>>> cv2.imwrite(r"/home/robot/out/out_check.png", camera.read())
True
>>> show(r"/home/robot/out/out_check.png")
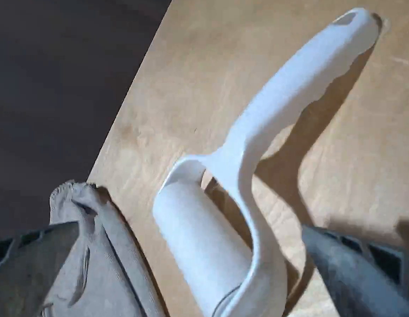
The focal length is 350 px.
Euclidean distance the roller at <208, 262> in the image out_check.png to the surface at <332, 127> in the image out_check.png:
10.5 cm
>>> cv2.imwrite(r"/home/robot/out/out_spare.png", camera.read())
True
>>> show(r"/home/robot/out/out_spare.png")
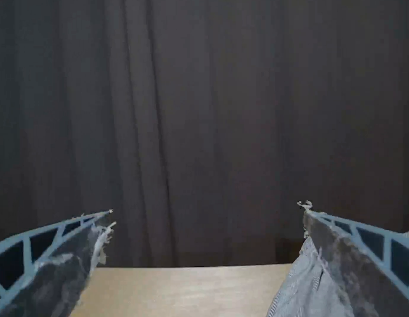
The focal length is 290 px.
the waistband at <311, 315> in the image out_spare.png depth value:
29.8 cm
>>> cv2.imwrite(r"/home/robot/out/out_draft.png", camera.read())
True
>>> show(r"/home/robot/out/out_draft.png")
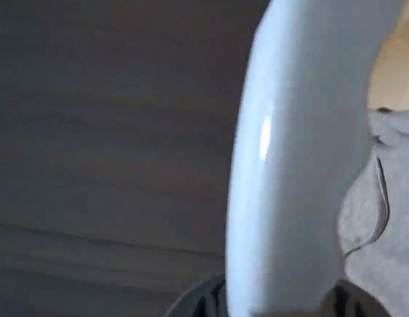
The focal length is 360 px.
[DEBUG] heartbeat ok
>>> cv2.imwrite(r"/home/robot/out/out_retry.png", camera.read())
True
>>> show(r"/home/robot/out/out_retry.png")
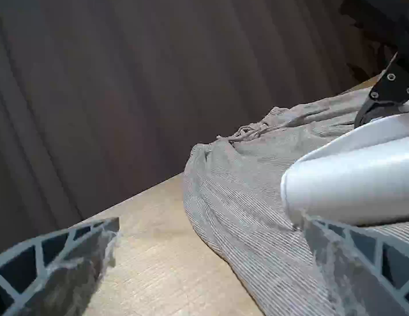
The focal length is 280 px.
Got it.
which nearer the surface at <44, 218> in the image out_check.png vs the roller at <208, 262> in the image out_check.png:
the roller at <208, 262> in the image out_check.png
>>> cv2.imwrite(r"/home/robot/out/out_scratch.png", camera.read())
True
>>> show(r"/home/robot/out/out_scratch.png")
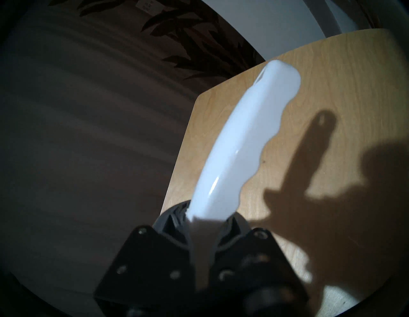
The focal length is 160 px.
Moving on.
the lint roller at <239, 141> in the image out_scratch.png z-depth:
7.5 cm
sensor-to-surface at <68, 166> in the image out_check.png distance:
113.6 cm
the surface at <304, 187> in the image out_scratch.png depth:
14.2 cm
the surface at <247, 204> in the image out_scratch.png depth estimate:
18.8 cm
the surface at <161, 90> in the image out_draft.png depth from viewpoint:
108.2 cm
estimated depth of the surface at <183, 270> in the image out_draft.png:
124.9 cm
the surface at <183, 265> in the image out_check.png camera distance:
20.5 cm
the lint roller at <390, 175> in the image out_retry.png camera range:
14.2 cm
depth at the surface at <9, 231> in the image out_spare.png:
115.3 cm
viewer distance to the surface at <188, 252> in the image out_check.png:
20.3 cm
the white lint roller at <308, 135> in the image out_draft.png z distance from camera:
6.5 cm
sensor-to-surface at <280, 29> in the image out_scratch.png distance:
35.4 cm
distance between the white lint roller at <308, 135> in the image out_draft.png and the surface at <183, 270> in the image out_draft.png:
125.2 cm
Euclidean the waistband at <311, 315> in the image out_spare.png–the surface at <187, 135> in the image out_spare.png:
78.5 cm
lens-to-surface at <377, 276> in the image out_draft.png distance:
31.3 cm
